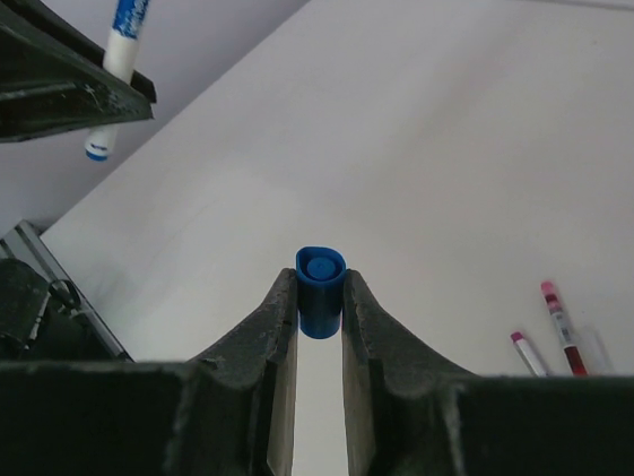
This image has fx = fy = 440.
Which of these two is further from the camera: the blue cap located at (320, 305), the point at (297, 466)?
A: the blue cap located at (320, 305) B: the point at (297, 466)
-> B: the point at (297, 466)
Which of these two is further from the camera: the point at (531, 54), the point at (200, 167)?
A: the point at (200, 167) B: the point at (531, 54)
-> A: the point at (200, 167)
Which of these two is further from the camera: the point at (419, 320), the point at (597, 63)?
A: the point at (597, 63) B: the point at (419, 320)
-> A: the point at (597, 63)
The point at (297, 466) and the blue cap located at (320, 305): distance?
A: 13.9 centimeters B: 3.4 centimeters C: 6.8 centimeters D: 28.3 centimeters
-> D: 28.3 centimeters
